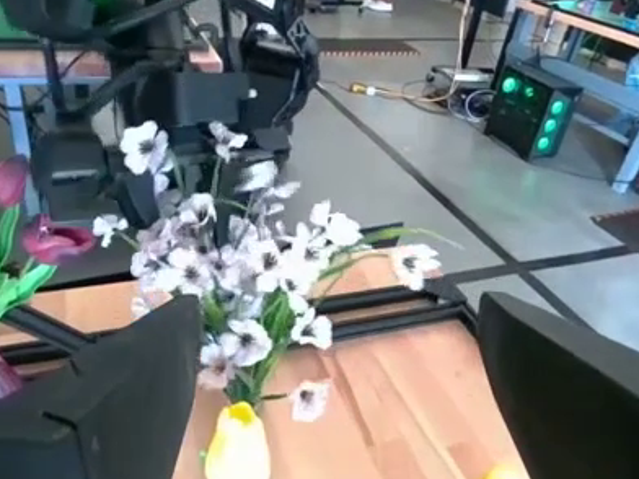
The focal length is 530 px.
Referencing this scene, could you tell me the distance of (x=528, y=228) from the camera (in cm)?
275.5

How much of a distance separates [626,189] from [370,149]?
151.8cm

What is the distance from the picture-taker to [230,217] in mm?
382

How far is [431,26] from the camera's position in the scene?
5.589m

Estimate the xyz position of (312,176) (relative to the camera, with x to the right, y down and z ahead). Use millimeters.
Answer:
(-45, -346, 2918)

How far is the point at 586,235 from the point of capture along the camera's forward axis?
2.759 metres

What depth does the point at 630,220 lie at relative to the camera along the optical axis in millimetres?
2931

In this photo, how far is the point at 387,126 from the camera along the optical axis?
11.959 feet

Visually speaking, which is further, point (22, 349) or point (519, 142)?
point (519, 142)

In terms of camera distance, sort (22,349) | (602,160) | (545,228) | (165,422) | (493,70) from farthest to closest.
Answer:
(493,70) > (602,160) > (545,228) > (22,349) > (165,422)

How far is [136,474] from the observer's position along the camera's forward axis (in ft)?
0.238

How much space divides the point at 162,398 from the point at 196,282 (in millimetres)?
277

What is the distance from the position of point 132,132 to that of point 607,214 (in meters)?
3.119

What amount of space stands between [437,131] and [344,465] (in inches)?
130.20

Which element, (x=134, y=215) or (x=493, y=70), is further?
(x=493, y=70)

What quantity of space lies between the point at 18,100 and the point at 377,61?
12.412 feet

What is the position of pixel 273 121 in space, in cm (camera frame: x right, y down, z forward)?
(-3.6, -9.0, 40.3)

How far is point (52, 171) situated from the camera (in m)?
0.312

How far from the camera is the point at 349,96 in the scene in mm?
4013

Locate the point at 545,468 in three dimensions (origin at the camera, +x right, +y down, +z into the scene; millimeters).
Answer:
(36, 37, 88)

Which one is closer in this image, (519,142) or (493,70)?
(519,142)

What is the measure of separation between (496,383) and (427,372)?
0.669m

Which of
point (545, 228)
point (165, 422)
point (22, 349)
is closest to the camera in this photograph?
point (165, 422)
